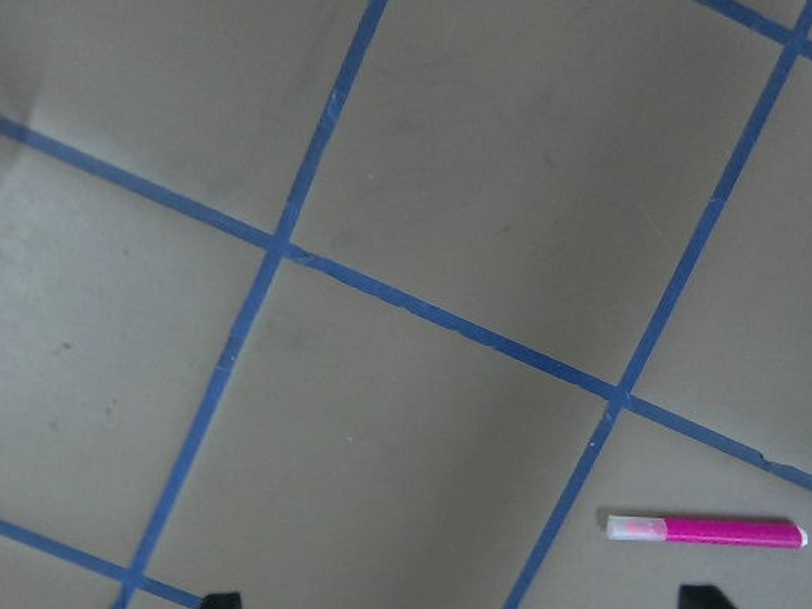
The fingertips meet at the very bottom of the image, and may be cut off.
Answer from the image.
Distance from the fingertips to the pink pen located at 623,528: 14 inches.
